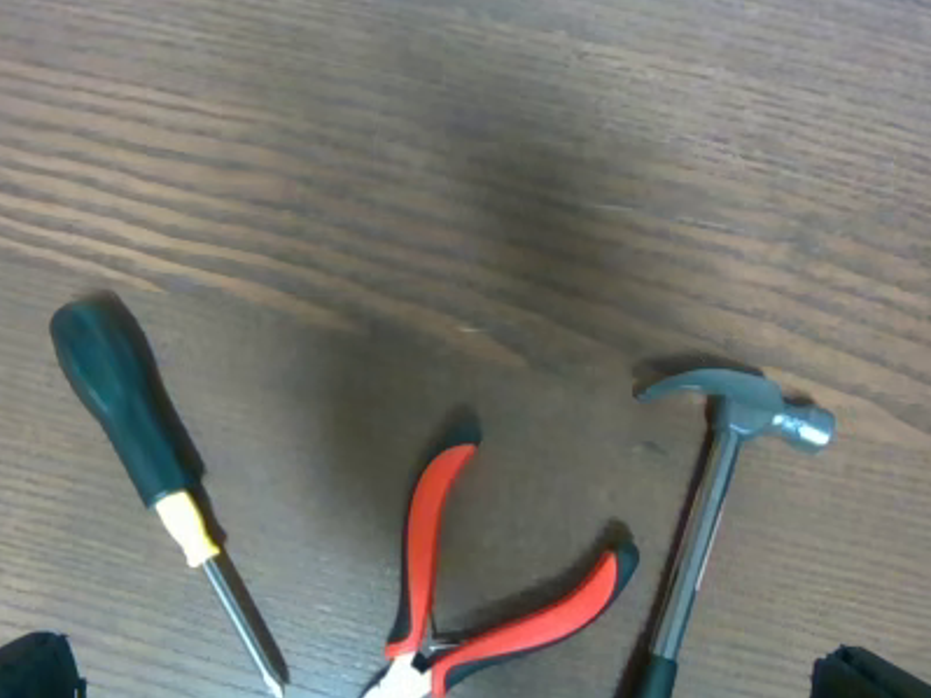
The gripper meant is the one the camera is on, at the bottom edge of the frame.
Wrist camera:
> If we only count the gripper's forward direction, how far is the pliers at x=428, y=666 from the fingertips?
Options: 24 cm | 6 cm | 11 cm
11 cm
